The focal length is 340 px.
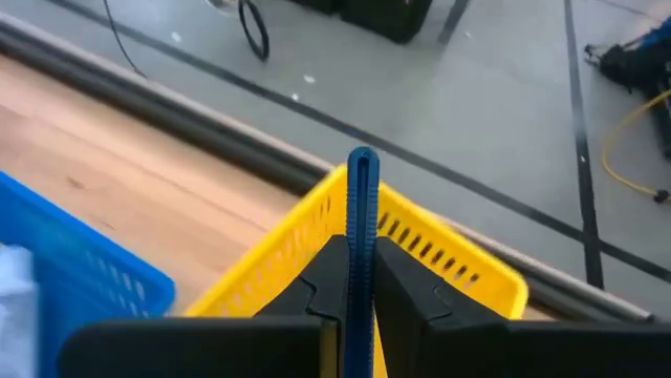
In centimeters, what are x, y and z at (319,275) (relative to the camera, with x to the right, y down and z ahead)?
(-0.3, 1.9, 7.6)

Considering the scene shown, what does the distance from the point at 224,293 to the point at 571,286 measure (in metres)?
0.218

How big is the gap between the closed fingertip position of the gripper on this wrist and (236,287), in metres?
0.064

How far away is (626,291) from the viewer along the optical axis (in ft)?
4.459

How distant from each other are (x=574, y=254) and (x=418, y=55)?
1404 millimetres

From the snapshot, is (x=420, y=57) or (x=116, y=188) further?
(x=420, y=57)

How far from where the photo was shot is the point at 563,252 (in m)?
1.403

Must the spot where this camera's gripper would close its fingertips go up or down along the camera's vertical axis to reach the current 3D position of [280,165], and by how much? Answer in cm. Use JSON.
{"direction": "up", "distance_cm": 3.7}

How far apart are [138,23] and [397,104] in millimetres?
1418

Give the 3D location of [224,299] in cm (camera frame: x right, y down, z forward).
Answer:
(-4.4, 4.3, 13.8)

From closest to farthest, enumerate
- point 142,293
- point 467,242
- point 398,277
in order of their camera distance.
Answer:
point 398,277, point 142,293, point 467,242

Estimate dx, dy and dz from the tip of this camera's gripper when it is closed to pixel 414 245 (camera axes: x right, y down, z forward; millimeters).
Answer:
(34, 10, 77)

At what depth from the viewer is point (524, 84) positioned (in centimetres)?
217.5

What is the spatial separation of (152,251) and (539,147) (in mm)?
2039

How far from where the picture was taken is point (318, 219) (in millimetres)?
180

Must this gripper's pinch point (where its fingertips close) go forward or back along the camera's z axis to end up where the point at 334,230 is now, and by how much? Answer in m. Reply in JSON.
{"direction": "forward", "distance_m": 0.093}

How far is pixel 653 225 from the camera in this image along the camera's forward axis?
163.8 centimetres

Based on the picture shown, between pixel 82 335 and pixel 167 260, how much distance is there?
0.177 metres

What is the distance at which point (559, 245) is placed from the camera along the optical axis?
56.26 inches

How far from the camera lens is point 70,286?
16.7cm

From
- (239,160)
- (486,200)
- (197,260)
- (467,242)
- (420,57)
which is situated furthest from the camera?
(420,57)

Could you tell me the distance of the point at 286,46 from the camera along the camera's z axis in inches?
74.01

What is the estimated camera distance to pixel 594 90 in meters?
2.341

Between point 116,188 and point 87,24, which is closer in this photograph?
point 116,188

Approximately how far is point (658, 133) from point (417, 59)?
1648 mm

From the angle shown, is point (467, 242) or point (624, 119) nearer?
point (467, 242)

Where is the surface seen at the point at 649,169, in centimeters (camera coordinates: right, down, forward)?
(179.6, -12.8, 191.5)
